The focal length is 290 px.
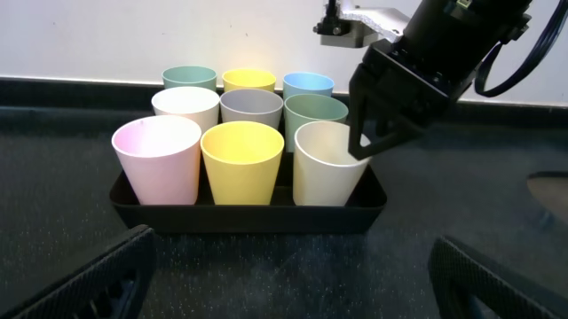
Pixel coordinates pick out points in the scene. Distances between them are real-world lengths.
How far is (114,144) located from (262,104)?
0.18 m

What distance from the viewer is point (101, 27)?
0.42 metres

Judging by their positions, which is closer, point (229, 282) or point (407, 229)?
point (229, 282)

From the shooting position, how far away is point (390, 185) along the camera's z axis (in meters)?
0.37

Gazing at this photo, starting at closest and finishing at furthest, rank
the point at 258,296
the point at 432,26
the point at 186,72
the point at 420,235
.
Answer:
the point at 432,26 → the point at 258,296 → the point at 420,235 → the point at 186,72

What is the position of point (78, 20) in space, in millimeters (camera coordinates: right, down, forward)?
(-287, -202, 411)

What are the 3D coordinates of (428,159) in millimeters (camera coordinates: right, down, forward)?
(229, -2, 436)

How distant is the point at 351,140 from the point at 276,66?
26.9 cm

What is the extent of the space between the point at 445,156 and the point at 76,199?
497 millimetres

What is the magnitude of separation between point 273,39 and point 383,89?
0.953 feet

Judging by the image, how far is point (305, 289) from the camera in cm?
23.8

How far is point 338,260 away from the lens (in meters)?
0.27

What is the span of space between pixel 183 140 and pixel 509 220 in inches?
14.99

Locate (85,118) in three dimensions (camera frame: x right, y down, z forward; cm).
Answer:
(-29.8, -6.5, 44.4)

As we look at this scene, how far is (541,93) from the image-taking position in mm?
531

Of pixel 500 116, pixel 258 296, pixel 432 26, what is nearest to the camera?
pixel 432 26

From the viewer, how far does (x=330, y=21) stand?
0.23 meters

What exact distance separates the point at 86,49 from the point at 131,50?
6.7 cm

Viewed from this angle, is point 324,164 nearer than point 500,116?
Yes

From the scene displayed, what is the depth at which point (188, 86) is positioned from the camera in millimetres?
364

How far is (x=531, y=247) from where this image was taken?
0.989 feet

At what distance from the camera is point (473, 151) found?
467mm
